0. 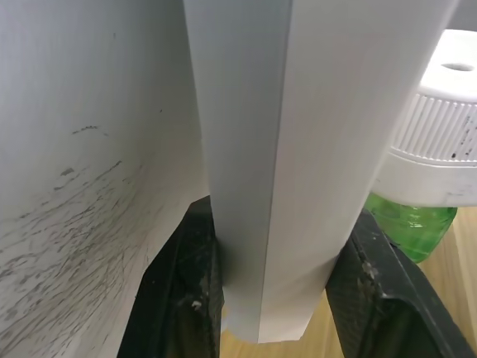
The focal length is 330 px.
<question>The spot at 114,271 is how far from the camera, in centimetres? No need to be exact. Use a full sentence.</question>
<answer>The spot at 114,271 appears at a camera distance of 9 cm.</answer>
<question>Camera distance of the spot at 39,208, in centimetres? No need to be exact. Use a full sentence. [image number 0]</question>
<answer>The scene depth at the spot at 39,208 is 7 cm.</answer>
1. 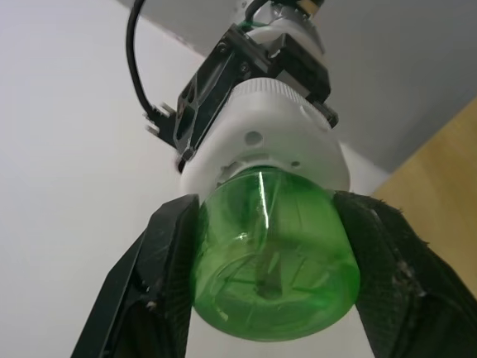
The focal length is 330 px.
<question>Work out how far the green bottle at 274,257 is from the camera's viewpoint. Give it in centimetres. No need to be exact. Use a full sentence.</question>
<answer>Along the camera's viewing axis, the green bottle at 274,257 is 7 cm out.</answer>
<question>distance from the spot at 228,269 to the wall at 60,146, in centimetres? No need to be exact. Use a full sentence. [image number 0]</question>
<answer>The 3D distance between the spot at 228,269 and the wall at 60,146 comes to 4 cm.</answer>
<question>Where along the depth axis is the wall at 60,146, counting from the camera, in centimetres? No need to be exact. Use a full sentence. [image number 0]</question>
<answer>The camera sees the wall at 60,146 at a depth of 6 cm.</answer>
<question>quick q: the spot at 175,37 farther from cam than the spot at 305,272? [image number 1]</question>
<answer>yes</answer>
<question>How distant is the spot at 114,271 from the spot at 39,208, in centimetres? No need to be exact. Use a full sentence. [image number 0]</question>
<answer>The distance separating the spot at 39,208 and the spot at 114,271 is roughly 4 cm.</answer>
